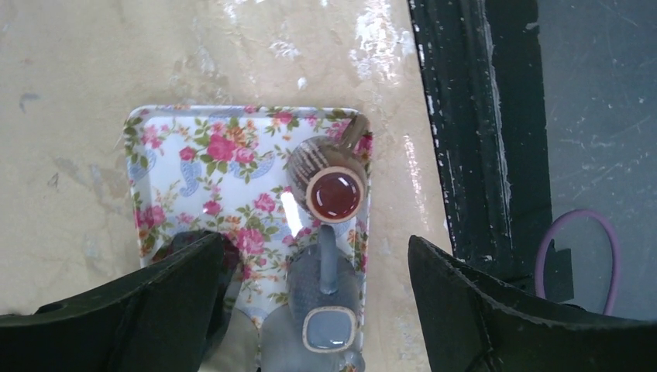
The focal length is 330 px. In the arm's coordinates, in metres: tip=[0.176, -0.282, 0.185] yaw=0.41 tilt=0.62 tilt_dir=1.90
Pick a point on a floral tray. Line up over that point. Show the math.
Floral tray: pixel (208, 153)
Where the gripper would land: (313, 197)
Gap right in the picture ≈ -0.094 m
Gap up in the picture ≈ 0.020 m
Picture right, in the arm's axes = (cos(yaw), sin(yaw)) = (cos(0.41), sin(0.41)) = (0.917, 0.399)
Picture up, in the arm's axes = (-sin(yaw), cos(yaw)) = (-0.399, 0.917)
Move = gap right × picture right + gap up × picture up = -0.094 × (0.917, 0.399) + 0.020 × (-0.399, 0.917) = (-0.094, -0.019) m
Target = tip + move = (0.176, -0.282) + (-0.094, -0.019) = (0.082, -0.301) m
Distance to move = √((-0.094)² + (-0.019)²) = 0.096 m
Lined up before the move (within 0.02 m)? 0.096 ≥ 0.02, so no
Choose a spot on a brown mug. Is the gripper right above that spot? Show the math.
Brown mug: pixel (327, 176)
Where the gripper would land: (313, 197)
Gap right in the picture ≈ 0.010 m
Gap up in the picture ≈ 0.014 m
Picture right, in the arm's axes = (cos(yaw), sin(yaw)) = (cos(0.41), sin(0.41)) = (0.917, 0.399)
Picture up, in the arm's axes = (-sin(yaw), cos(yaw)) = (-0.399, 0.917)
Move = gap right × picture right + gap up × picture up = 0.010 × (0.917, 0.399) + 0.014 × (-0.399, 0.917) = (0.004, 0.017) m
Target = tip + move = (0.176, -0.282) + (0.004, 0.017) = (0.180, -0.265) m
Distance to move = √(0.004² + 0.017²) = 0.017 m
Lined up (within 0.02 m)? 0.017 < 0.02, so yes
